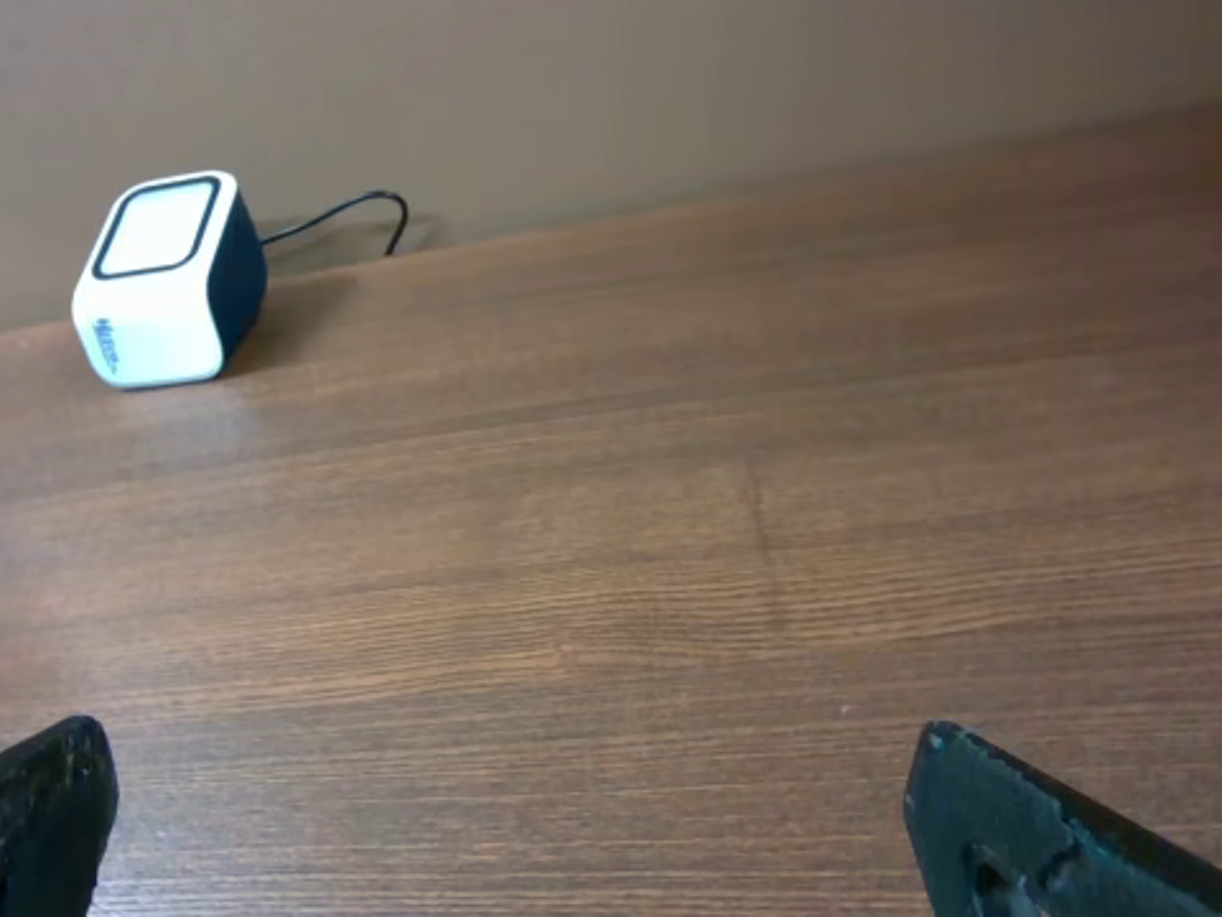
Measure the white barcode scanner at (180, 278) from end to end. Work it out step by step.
Real span: about 11.4 cm
Endpoints: (74, 295), (266, 266)
Span in the image = sqrt((266 - 74)^2 + (295 - 266)^2) = 194 px
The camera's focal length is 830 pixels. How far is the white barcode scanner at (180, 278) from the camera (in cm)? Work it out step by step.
Distance from the camera = focal length * real span / span in the image = 830 * 11.4 / 194 = 48.8 cm
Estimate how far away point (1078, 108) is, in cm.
53.5
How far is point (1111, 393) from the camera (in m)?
0.330
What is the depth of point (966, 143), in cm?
55.0
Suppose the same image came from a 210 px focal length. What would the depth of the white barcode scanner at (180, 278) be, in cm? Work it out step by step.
Distance from the camera = focal length * real span / span in the image = 210 * 11.4 / 194 = 12.3 cm
